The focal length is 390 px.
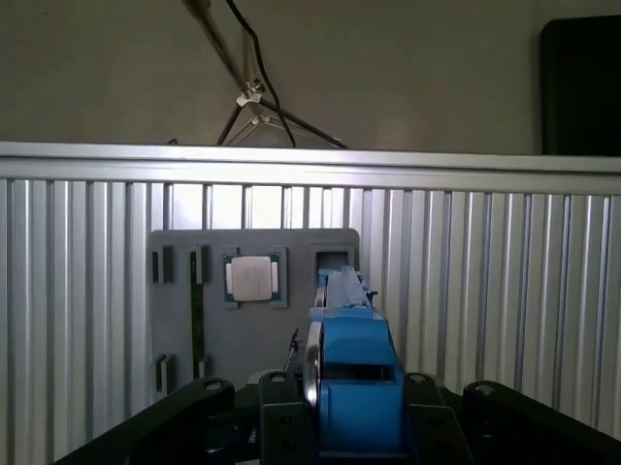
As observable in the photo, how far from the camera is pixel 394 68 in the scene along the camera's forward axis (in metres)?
1.194

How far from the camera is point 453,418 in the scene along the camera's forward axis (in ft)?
0.290

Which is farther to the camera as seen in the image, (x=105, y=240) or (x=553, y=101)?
(x=553, y=101)

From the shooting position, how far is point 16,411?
38.3 centimetres

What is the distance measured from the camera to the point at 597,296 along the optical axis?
1.248 feet

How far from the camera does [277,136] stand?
3.731ft

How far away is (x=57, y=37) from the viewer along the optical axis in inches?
47.44

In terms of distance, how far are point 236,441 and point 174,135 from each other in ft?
3.997

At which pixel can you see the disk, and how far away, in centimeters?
(312, 363), 11.2 centimeters

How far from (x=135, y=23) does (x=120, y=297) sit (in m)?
1.166

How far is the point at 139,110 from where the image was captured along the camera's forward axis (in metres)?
1.194

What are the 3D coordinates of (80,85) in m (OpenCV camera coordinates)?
(-0.725, -0.481, 1.199)

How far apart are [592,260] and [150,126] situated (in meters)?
1.183

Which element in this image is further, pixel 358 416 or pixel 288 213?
pixel 288 213

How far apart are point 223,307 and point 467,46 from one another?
121.3cm

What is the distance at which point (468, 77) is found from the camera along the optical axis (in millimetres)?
1193

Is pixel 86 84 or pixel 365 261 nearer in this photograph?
pixel 365 261

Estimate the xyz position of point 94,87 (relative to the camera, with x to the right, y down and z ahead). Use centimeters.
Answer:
(-67.8, -47.4, 119.8)
